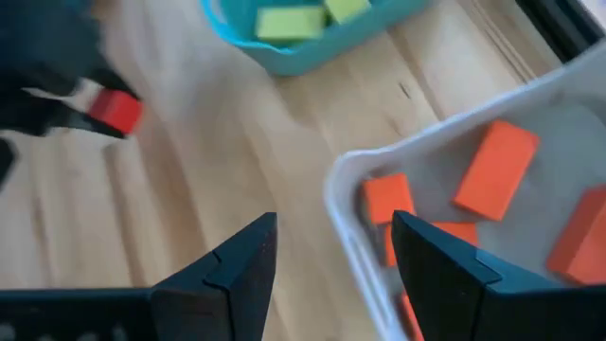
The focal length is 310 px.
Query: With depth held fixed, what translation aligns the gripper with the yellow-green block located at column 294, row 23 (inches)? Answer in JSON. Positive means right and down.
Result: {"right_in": -1.0, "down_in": -3.3}
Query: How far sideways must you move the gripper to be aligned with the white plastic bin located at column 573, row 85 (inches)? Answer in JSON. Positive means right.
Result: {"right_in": 6.4}
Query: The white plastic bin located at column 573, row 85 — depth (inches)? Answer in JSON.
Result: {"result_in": 7.9}
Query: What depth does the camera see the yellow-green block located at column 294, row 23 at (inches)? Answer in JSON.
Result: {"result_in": 10.6}
